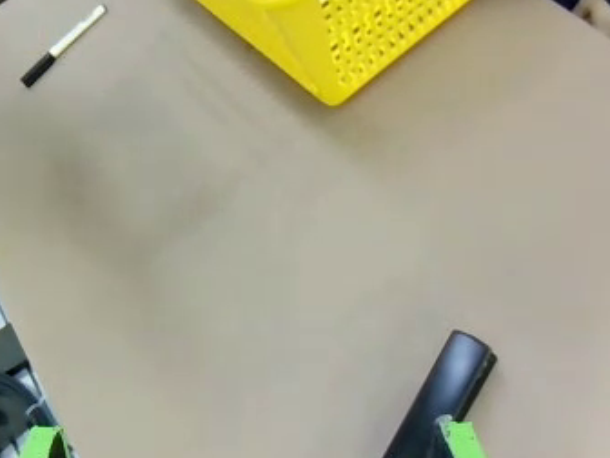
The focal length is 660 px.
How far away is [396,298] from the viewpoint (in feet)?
1.64

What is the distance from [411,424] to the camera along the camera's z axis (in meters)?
0.42

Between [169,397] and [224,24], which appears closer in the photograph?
[169,397]

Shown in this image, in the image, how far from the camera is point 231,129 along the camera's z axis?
0.61 metres

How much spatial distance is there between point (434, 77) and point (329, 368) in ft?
0.91

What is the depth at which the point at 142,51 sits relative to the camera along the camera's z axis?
2.286 feet

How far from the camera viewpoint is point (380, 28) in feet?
1.74

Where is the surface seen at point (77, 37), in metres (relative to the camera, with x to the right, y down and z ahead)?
(-0.271, -0.232, 0.739)

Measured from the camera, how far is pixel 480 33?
590 millimetres

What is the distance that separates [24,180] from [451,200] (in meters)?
0.44

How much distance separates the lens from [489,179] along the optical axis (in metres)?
0.52

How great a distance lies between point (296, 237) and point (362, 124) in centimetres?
11.9

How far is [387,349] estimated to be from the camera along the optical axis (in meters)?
0.48

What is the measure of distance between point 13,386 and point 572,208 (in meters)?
0.62

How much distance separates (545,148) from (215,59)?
0.34 m

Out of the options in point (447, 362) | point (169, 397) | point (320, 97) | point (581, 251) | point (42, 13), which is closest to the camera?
point (447, 362)

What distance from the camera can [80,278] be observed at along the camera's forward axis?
582mm

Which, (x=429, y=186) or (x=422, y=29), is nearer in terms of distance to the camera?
(x=429, y=186)

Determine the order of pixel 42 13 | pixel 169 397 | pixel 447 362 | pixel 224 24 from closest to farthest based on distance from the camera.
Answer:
pixel 447 362
pixel 169 397
pixel 224 24
pixel 42 13

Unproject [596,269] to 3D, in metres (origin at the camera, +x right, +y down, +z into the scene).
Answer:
(0.222, 0.030, 0.468)

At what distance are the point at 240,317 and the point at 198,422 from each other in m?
0.09

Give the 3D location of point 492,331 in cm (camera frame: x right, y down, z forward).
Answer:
(13.9, 7.5, 47.0)

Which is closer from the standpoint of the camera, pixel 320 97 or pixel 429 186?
pixel 429 186
